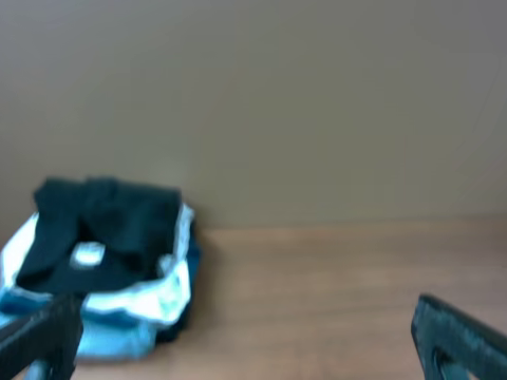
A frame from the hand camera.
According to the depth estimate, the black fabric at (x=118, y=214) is 45.2 centimetres from the camera.
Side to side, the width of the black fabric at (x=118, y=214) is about 18.2 centimetres.
